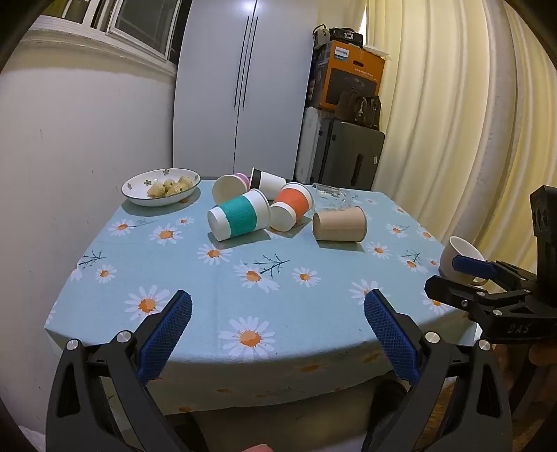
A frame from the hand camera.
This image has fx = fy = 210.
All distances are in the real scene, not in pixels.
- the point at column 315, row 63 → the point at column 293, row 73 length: 19 cm.
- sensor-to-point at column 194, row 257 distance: 31 cm.
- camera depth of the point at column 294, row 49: 118 cm.
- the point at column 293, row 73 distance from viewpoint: 130 cm.
